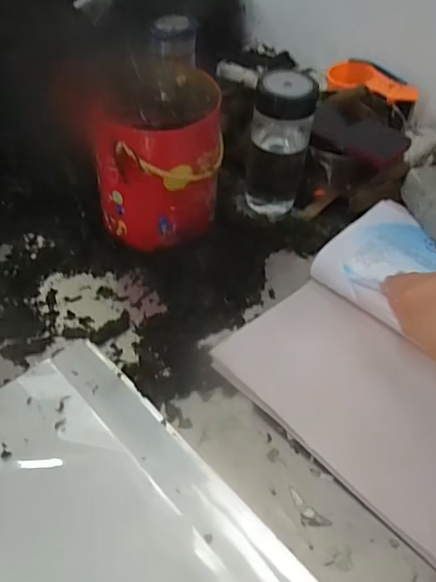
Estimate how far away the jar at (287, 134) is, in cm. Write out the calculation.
Edges: (292, 69), (261, 214)
True size ≈ 20.2 cm
Apparent size = √((292 − 261)² + (214 − 69)²) = 148 px
Focal length ≈ 510 px
Depth = focal length × true size / apparent size = 510 × 20.2 / 148 = 69.6 cm
